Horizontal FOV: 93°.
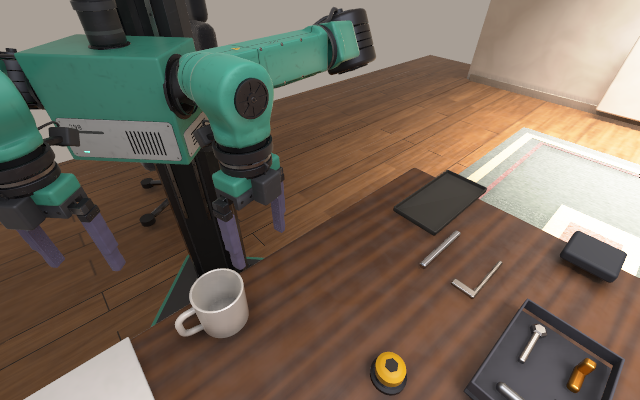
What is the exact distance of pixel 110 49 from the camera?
0.540 meters

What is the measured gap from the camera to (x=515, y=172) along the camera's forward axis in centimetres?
229.6

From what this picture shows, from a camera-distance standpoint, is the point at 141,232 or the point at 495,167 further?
the point at 495,167

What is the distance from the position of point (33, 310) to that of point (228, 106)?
5.704 feet

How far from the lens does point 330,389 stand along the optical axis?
1.604 ft

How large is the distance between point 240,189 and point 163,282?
4.621ft

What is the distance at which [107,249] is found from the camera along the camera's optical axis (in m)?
0.403

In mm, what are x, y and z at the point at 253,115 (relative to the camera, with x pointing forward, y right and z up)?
(316, -69, 88)

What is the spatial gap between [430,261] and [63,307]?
1636 mm

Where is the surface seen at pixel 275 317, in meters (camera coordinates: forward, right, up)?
(0.584, -0.085, -0.225)

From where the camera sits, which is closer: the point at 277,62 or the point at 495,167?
the point at 277,62

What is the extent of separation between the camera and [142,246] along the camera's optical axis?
5.562 feet

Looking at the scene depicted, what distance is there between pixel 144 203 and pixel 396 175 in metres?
1.747

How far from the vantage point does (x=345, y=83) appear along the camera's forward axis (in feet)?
12.650

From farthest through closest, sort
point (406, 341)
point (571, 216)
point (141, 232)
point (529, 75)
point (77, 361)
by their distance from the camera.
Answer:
point (529, 75), point (571, 216), point (141, 232), point (77, 361), point (406, 341)

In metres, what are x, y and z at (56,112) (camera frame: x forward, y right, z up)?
(0.575, -0.497, 0.165)

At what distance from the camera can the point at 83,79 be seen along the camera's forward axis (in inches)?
20.94

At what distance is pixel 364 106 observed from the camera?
3.287 meters

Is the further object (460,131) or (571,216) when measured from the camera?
(460,131)

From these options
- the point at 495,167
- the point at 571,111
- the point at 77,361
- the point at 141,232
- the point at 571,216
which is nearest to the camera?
the point at 77,361

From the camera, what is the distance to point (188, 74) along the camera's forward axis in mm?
325

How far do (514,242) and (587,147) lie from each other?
271.3 centimetres

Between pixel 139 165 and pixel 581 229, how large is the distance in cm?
300.3
